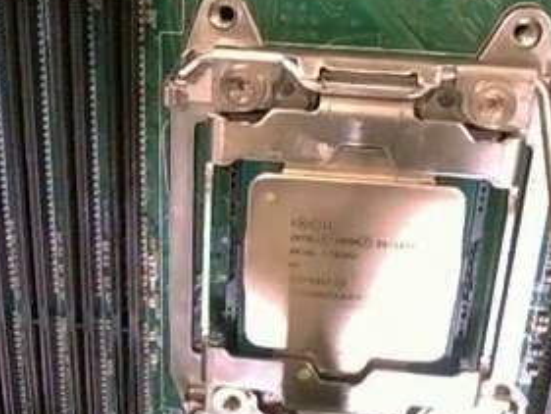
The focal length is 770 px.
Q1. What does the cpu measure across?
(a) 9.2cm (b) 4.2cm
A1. (b)

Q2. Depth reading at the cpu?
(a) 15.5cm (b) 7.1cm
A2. (a)

